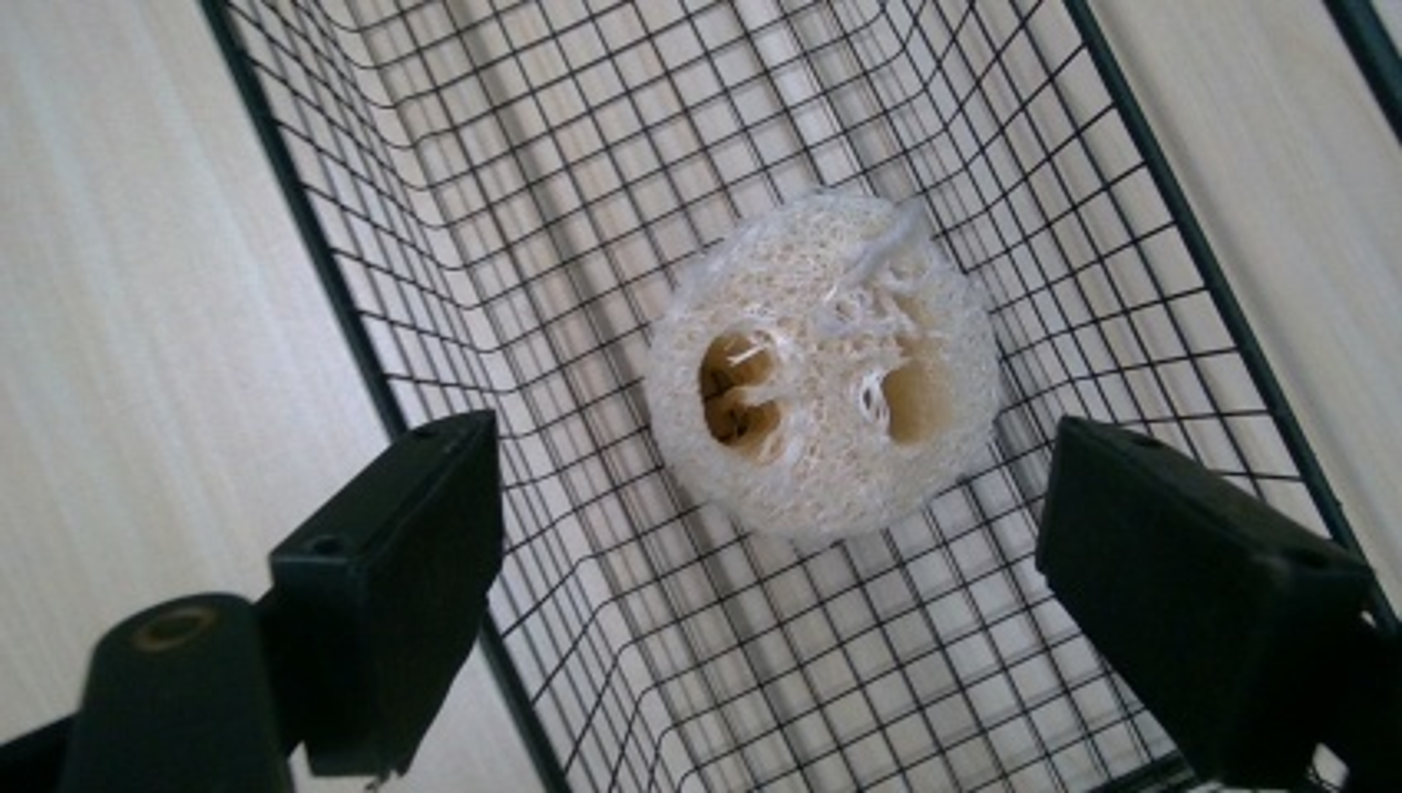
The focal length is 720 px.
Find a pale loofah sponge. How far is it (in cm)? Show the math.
Pixel: (821, 388)
Edges: (680, 474), (956, 276)
Span in the image = sqrt((956 - 680)^2 + (474 - 276)^2) = 340 px
True span: about 5.8 cm
Distance from the camera = focal length * true span / span in the image = 720 * 5.8 / 340 = 12.3 cm
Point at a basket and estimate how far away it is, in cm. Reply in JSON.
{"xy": [524, 147], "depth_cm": 21.0}
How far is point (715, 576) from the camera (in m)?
0.20
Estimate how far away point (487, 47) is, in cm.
21.2
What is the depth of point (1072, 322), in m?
0.20
